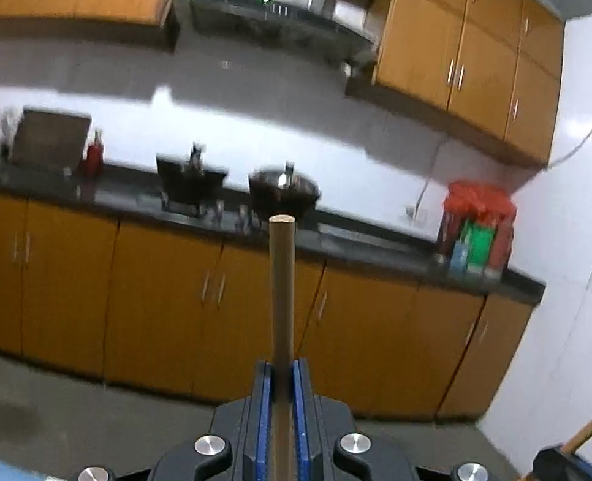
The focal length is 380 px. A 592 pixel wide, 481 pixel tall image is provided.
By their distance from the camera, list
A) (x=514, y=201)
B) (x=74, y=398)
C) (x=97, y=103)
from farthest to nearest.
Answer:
1. (x=514, y=201)
2. (x=97, y=103)
3. (x=74, y=398)

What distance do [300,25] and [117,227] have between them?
1.06m

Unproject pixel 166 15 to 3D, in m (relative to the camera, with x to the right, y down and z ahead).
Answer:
(-0.522, -0.955, 1.316)

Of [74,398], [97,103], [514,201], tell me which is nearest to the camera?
[74,398]

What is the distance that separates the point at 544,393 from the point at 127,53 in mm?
2657

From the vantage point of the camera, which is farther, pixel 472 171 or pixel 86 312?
pixel 472 171

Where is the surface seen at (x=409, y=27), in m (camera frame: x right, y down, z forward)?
(0.518, -0.981, 1.481)

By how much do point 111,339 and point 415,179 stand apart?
67.51 inches

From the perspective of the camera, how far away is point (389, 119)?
1936 mm

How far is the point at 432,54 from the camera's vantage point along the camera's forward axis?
1.52 metres

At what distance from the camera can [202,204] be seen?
1.51 m

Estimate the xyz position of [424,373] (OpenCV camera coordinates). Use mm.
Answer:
(601, 604, 1604)

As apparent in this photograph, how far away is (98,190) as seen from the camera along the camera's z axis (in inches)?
54.41

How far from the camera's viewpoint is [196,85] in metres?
1.72

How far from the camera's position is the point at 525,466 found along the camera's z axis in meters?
1.36

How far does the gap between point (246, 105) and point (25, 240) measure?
118.8cm

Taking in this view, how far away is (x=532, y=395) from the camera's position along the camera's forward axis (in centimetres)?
149.9

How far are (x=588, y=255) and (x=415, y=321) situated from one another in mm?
944

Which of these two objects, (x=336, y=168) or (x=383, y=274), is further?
(x=336, y=168)

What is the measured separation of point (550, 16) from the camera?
1.59 m

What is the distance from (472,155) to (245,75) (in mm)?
1371

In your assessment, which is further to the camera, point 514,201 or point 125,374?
point 514,201

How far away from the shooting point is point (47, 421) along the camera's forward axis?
3.382 ft
